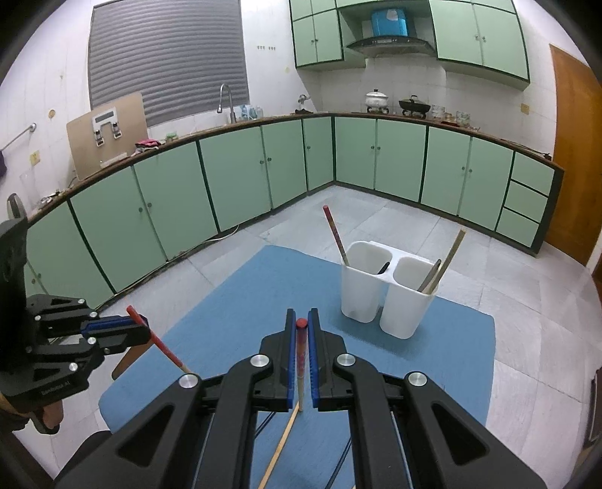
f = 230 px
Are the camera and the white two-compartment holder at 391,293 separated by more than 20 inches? No
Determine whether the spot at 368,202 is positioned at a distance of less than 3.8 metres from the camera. Yes
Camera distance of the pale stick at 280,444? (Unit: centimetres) 22.9 centimetres
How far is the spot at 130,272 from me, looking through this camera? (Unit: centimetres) 119.2 centimetres
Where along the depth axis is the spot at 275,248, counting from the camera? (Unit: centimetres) 59.3 centimetres
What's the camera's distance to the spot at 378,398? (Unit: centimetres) 6.0 centimetres
